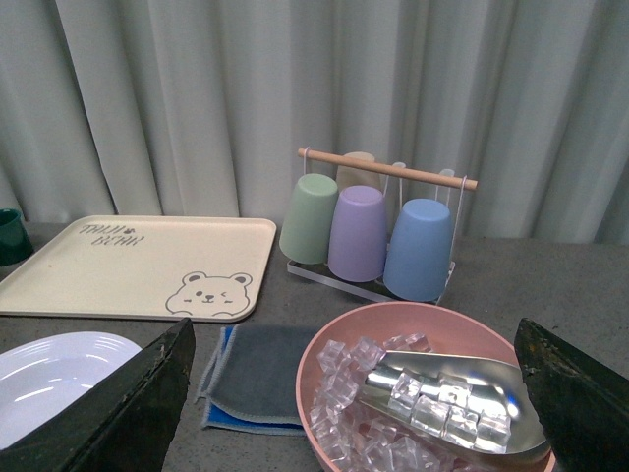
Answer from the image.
- end effector approach distance the metal scoop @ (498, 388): 13.0 centimetres.
- Vertical fingertip aim correction toward the metal scoop (wrist cam): Down.
- the metal scoop left/right of gripper: Right.
